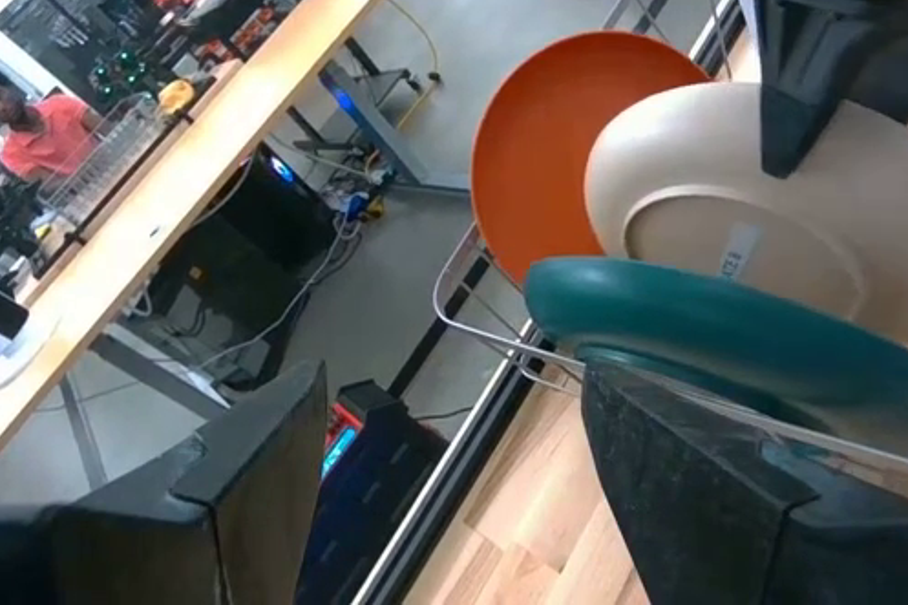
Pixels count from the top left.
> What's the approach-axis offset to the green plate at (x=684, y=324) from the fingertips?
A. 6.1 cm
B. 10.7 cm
B
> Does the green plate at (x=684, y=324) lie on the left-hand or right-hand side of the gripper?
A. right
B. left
A
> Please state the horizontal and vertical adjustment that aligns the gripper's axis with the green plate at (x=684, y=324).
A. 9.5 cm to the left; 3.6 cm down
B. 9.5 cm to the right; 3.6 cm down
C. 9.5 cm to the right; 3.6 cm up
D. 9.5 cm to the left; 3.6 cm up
B
